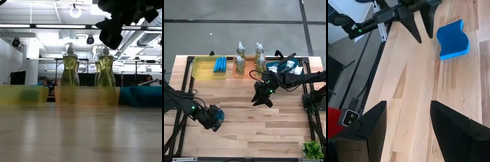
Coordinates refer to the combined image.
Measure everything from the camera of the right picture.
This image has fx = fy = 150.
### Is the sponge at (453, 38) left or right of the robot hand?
Right

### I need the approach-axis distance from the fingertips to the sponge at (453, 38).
28.2 cm

